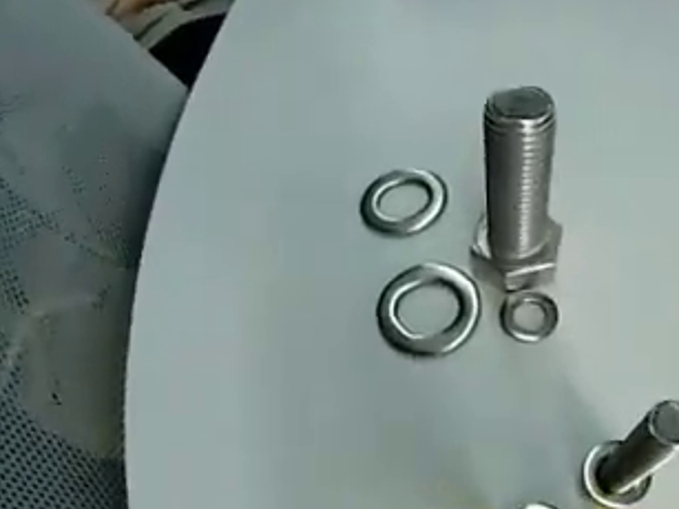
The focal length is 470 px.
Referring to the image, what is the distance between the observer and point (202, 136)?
28.7 centimetres

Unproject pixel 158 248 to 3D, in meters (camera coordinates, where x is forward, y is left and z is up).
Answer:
(0.233, 0.097, 0.006)

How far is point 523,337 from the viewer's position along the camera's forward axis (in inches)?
5.48

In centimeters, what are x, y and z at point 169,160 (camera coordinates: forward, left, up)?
(28.4, 11.3, 6.0)

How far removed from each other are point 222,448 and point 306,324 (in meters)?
0.055

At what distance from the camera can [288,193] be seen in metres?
0.220

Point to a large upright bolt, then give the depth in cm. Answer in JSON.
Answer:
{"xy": [518, 184], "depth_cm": 12.1}

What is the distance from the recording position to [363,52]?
29.1cm

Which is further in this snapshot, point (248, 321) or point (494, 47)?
point (494, 47)

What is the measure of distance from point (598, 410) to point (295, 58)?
0.963ft

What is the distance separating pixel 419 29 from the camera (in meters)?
0.293

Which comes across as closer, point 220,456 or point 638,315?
point 638,315

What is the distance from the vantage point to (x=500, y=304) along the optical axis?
0.492 feet

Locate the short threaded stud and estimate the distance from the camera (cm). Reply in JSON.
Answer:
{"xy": [638, 448], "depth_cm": 7.0}

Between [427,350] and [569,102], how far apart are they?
14.8 cm

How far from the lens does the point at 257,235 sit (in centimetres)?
21.0

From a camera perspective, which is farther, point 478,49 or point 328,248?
point 478,49

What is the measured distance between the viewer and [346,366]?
0.512 ft
